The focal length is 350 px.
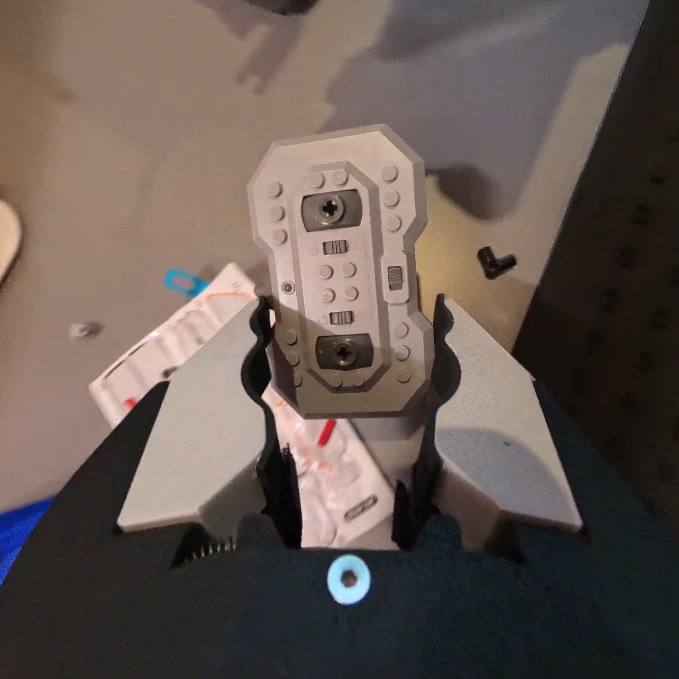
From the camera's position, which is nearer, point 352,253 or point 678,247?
point 352,253

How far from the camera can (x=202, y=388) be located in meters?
0.089

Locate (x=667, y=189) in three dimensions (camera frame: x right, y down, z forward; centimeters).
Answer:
(15.8, -7.2, 16.3)

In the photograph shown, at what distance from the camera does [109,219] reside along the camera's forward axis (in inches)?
9.83

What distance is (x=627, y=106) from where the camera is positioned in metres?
0.172

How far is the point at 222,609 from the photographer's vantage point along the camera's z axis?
47 millimetres

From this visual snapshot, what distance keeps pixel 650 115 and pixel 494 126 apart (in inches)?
2.88

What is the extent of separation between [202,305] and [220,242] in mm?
44

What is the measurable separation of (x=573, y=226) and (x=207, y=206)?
0.218 meters

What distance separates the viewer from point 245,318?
11.7 centimetres

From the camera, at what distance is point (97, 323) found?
0.800ft

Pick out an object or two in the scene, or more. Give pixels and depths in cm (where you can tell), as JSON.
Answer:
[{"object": "grey studded remote-control block", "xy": [336, 275], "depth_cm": 12.4}, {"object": "white plastic parts sheet", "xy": [187, 352]}]

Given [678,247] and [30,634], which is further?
[678,247]

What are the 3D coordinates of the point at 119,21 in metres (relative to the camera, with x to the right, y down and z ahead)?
(-0.163, -0.236, 0.264)

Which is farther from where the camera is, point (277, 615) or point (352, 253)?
point (352, 253)

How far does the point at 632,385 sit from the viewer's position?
6.28 inches

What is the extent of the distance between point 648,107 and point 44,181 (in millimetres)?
381

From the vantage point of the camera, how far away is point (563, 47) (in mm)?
198
